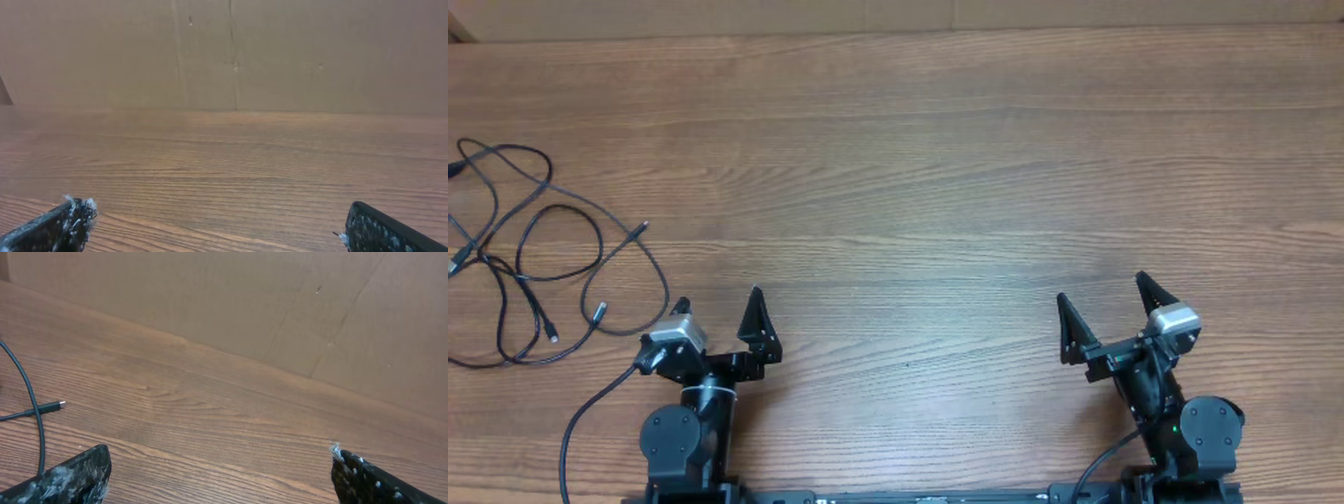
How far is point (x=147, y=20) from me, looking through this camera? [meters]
0.624 meters.

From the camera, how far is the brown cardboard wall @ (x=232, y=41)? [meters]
0.590 meters.

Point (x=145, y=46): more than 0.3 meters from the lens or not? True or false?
True.

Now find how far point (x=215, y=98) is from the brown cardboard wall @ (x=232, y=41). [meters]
0.152 meters.

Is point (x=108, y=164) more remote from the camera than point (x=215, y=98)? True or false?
False.

